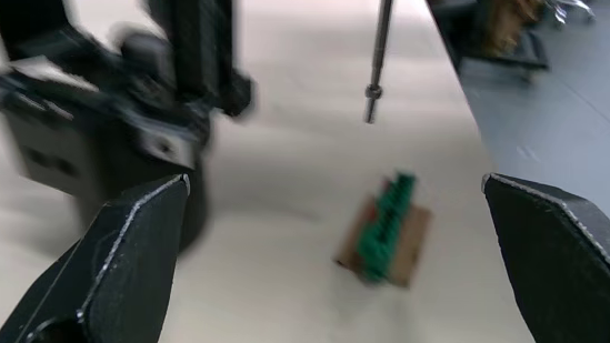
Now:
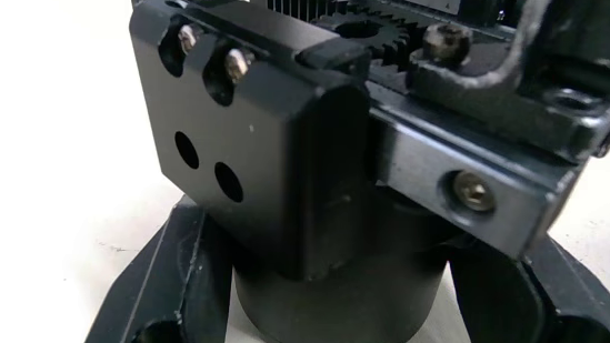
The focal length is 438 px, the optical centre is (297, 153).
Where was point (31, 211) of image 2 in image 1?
out of view
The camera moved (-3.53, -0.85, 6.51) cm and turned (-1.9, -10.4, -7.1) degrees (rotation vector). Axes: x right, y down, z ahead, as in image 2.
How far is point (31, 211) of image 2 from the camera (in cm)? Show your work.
In image 1: out of view, so can't triangulate
Depth by eye ≈ 11.9 cm
